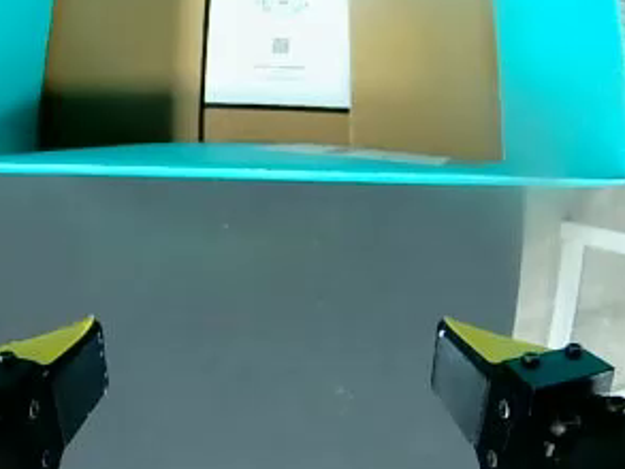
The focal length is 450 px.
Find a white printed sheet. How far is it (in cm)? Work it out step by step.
Pixel: (276, 13)
Edge pixels: (207, 11), (348, 16)
Size in pixels = √((348 - 207)² + (16 - 11)²) = 141 px
Actual size ≈ 11.5 cm
Depth = focal length · actual size / size in pixels = 450 · 11.5 / 141 = 36.7 cm
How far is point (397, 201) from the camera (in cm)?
35.0
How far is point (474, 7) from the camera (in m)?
0.349
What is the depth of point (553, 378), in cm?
6.8
